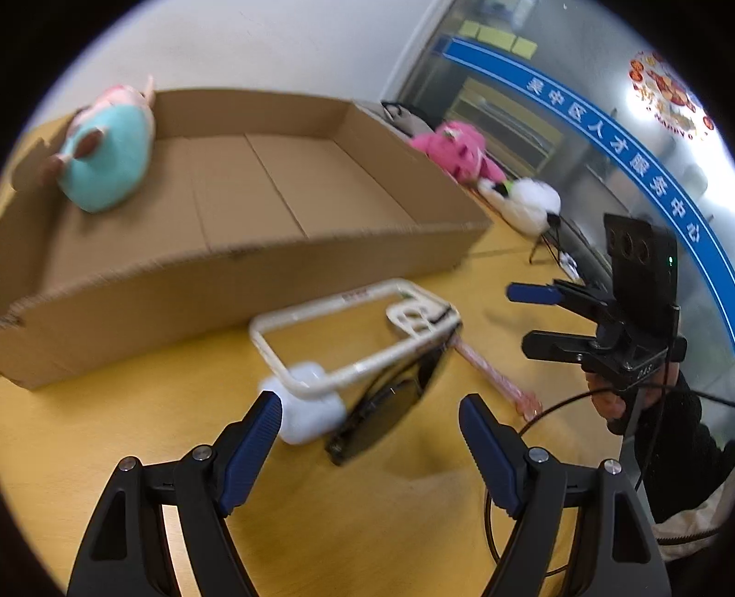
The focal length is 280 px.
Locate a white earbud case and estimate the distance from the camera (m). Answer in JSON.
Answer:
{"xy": [308, 410], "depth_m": 0.136}

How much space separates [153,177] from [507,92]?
0.941m

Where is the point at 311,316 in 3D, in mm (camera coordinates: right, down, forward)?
(-39, 12, 195)

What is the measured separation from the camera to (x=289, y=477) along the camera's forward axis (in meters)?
0.122

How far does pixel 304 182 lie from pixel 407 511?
0.321 m

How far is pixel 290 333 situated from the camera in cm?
18.0

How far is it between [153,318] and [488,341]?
272 mm

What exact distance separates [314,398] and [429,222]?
26.2 centimetres

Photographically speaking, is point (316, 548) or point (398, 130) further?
point (398, 130)

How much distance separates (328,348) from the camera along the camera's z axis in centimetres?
18.5

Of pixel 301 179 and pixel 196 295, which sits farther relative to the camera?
pixel 301 179

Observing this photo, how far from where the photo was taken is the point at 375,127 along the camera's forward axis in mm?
359

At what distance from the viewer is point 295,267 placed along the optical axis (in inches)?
5.57

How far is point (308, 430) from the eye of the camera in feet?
0.427

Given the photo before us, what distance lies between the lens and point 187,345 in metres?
0.144

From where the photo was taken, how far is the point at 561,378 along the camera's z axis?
0.279m

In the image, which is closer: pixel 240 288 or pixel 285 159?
pixel 240 288

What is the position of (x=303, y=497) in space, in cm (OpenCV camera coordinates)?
(-3.4, 10.2, 11.8)
